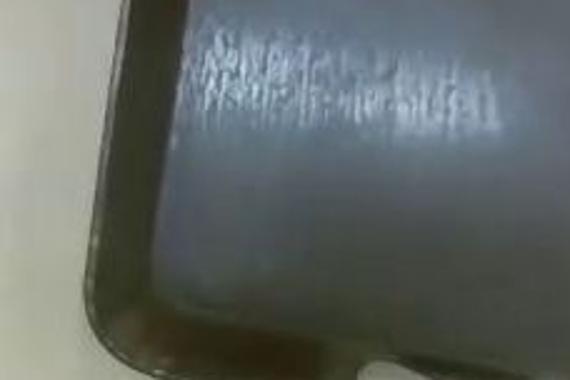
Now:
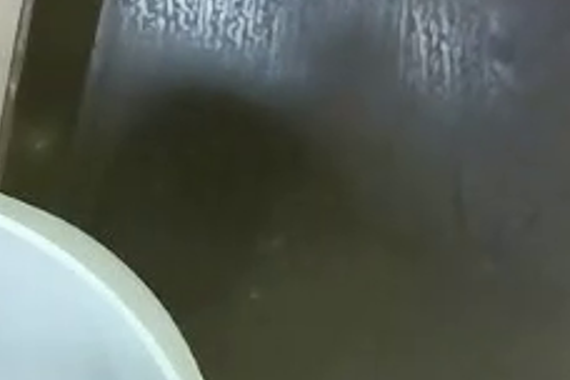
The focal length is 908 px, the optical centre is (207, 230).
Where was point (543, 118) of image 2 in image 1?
out of view
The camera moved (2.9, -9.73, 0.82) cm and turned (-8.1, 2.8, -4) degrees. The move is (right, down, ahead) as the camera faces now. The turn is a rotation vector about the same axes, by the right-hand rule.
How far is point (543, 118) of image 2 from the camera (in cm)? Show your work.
In image 1: out of view, so can't triangulate
Depth by eye ≈ 27.6 cm
